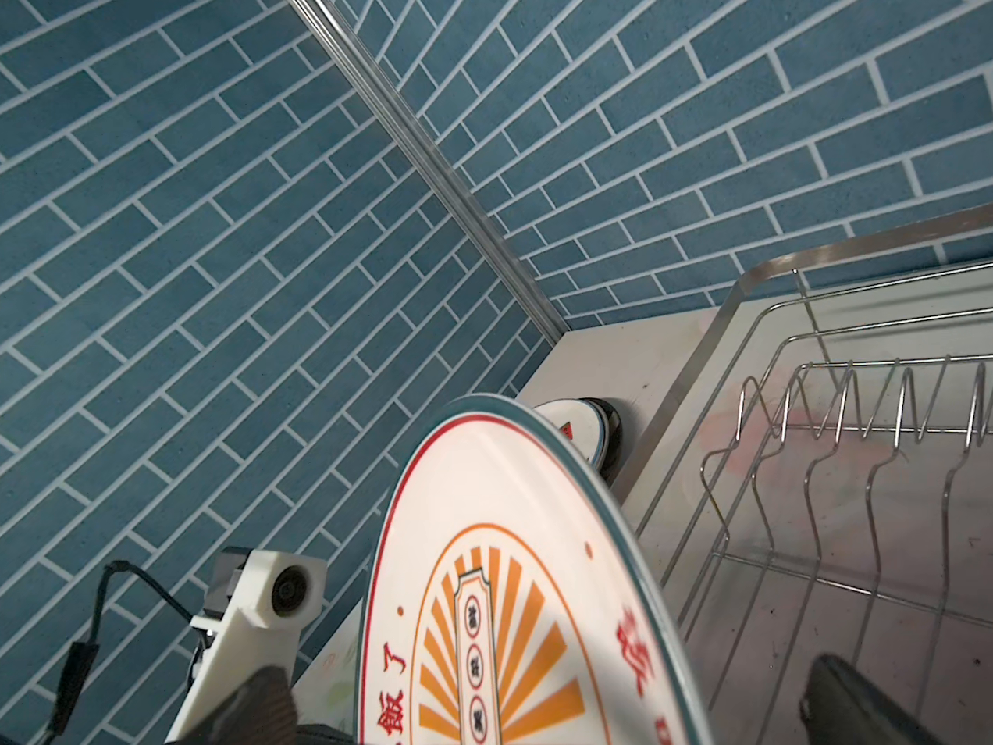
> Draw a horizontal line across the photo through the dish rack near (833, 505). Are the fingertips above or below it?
Below.
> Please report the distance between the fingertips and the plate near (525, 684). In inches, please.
1.7 inches.
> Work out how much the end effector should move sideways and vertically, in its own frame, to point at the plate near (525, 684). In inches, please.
Left: 0.1 inches / down: 1.4 inches.
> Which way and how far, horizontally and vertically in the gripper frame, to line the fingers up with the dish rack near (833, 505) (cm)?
Right: 20.3 centimetres / down: 14.2 centimetres.
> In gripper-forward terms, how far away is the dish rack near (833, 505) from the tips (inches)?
8.8 inches.
